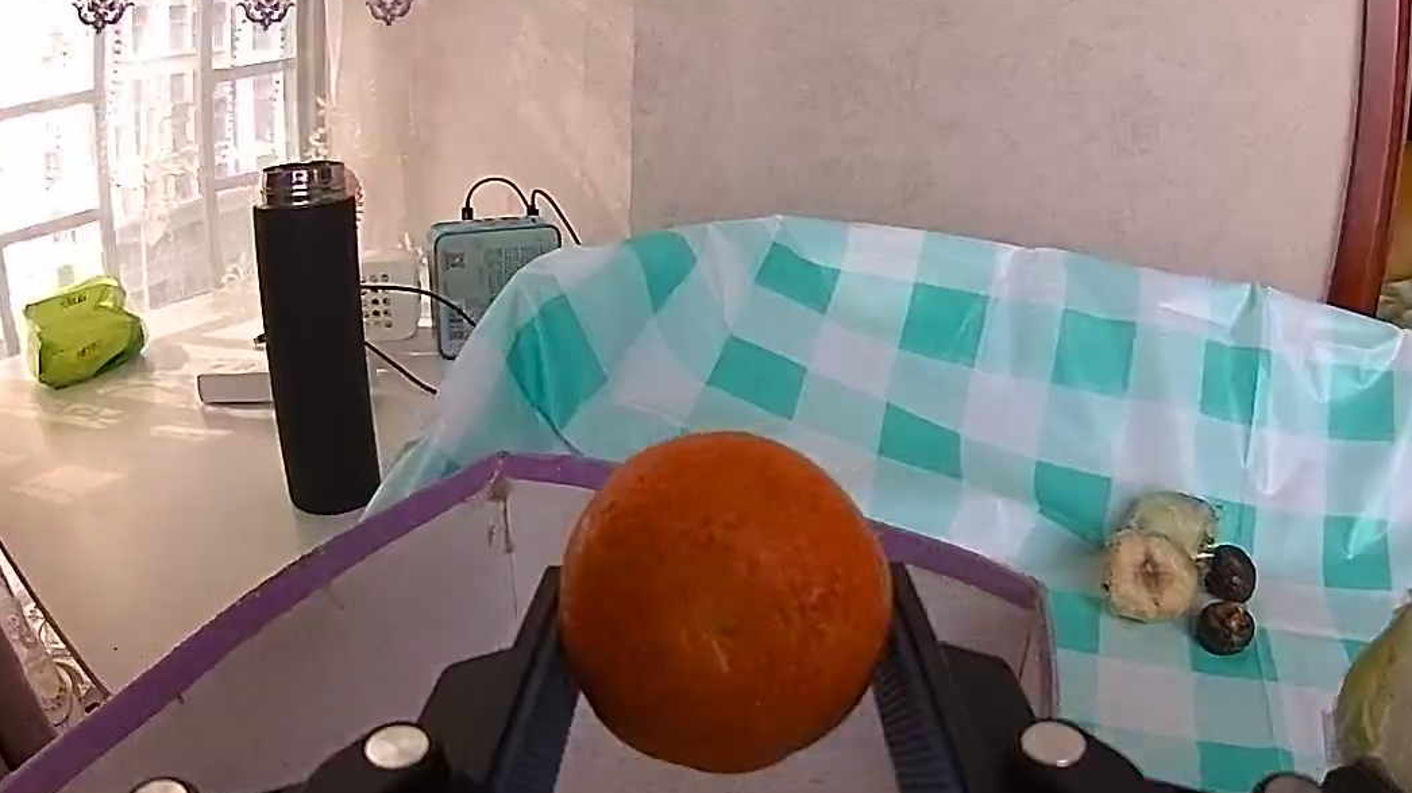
Would a ruler show the orange @ x=721, y=577 as wider than 5.7cm? (Y/N)
Answer: N
I need to know which of the teal-and-white checked plastic cloth and the orange @ x=721, y=577 is farther from the camera. Answer in a sentence.
Answer: The teal-and-white checked plastic cloth, it's more distant.
Is the green packet farther from the camera than the dark wrinkled fruit @ x=1223, y=626, or is it the other way around? Tell me briefly.
Answer: the green packet
